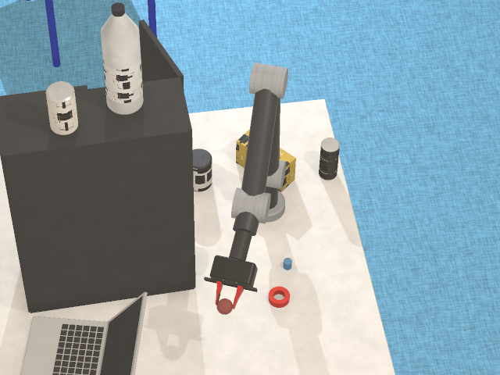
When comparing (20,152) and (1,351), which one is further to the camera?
(1,351)

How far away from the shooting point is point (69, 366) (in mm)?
3797

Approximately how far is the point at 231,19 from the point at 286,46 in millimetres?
251

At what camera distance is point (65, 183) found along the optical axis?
353.2 cm

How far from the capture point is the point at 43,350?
3.828m

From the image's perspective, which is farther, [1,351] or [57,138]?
[1,351]

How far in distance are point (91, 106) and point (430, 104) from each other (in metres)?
2.133

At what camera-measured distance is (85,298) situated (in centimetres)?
391.2

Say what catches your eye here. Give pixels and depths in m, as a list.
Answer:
- bottle [122, 62]: 3.361 m

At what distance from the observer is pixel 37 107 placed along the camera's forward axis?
11.518 ft

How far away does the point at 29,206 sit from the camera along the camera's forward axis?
3.572 meters

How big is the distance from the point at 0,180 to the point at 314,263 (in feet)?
3.073

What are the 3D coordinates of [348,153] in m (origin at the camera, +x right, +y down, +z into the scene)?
(0.352, -0.121, 5.217)

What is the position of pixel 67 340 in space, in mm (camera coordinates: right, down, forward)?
(-479, 401, 3848)

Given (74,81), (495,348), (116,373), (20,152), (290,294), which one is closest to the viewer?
(20,152)

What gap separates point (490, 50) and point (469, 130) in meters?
0.419

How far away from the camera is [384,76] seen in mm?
5458

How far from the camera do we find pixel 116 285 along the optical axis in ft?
12.768
